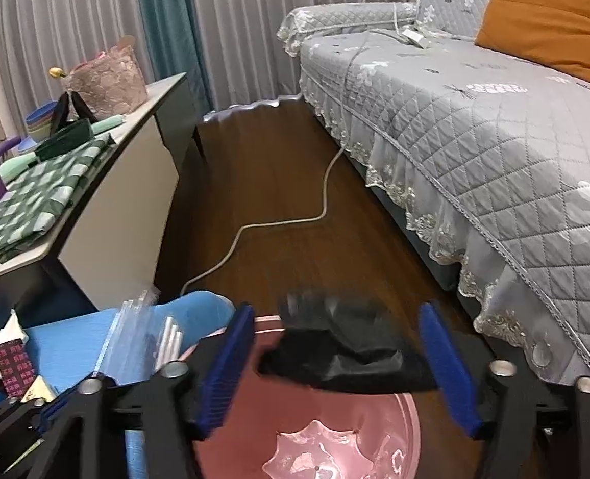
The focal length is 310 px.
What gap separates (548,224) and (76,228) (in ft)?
1.772

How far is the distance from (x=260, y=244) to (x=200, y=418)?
0.775 metres

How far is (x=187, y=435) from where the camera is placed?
0.060 meters

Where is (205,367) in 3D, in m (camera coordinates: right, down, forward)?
(-0.026, 0.036, 0.082)

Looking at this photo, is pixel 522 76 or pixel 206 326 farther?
pixel 522 76

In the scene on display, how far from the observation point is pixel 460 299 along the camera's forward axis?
496 mm

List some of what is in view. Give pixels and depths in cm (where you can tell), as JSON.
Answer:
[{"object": "pink bin", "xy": [404, 458], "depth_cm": 19.9}, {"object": "grey quilted sofa", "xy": [567, 141], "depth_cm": 23.4}, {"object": "crumpled black plastic bag", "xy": [348, 346]}, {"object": "white cable", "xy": [287, 222]}]

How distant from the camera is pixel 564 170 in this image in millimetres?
210

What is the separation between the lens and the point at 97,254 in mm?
374

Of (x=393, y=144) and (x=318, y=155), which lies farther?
(x=318, y=155)

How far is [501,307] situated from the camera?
1.109 feet

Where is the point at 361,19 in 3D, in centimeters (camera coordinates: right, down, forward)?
(28.7, -107.8, 123.6)

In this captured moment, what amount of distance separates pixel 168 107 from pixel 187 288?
1.777 ft

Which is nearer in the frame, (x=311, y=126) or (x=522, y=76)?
(x=522, y=76)

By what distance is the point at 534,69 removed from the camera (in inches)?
20.20

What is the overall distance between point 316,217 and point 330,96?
409mm

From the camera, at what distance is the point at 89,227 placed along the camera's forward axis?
364 millimetres

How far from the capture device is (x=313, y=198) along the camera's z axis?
959 millimetres
